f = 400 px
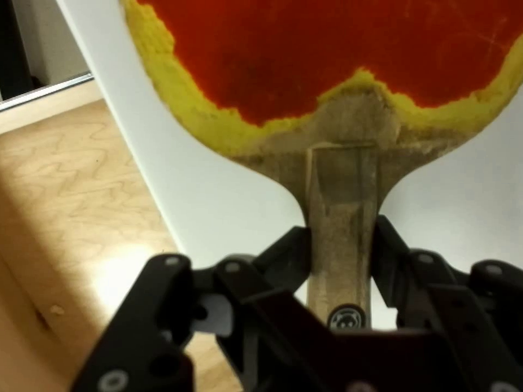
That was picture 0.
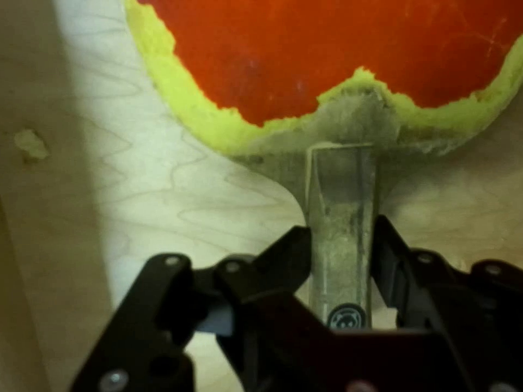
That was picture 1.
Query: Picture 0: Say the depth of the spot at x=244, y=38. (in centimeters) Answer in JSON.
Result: {"estimate_cm": 12.9}
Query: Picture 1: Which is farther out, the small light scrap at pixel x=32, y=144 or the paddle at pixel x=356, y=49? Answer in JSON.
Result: {"estimate": "small light scrap"}
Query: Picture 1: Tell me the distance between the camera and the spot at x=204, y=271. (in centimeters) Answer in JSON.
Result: {"estimate_cm": 11.9}
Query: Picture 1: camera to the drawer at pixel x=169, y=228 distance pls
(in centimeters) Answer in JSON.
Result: {"estimate_cm": 18.1}
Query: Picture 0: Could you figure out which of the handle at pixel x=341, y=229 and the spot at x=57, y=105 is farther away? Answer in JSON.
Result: {"estimate": "spot at x=57, y=105"}
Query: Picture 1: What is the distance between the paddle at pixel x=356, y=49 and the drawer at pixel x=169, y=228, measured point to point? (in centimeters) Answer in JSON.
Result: {"estimate_cm": 10.9}
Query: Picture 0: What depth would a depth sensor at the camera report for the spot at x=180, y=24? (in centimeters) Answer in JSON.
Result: {"estimate_cm": 12.6}
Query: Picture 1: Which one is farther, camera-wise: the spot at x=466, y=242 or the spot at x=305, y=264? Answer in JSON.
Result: {"estimate": "spot at x=466, y=242"}
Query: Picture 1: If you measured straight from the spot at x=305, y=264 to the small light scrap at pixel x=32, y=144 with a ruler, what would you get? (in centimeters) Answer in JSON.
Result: {"estimate_cm": 12.2}
